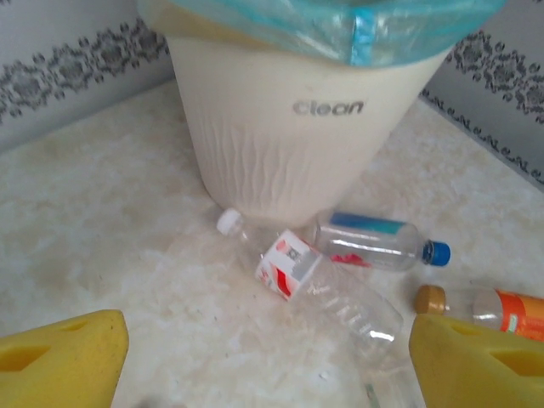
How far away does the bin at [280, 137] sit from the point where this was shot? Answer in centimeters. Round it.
Looks like 26 cm.
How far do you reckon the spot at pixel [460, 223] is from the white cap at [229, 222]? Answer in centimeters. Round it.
Around 32 cm, point to point.
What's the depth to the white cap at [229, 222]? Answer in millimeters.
Somewhere near 391 mm.
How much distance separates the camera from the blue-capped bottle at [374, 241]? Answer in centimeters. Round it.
About 39 cm from the camera.
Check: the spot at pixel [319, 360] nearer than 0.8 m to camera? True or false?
true
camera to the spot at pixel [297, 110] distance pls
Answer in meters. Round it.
Close to 0.23 m.
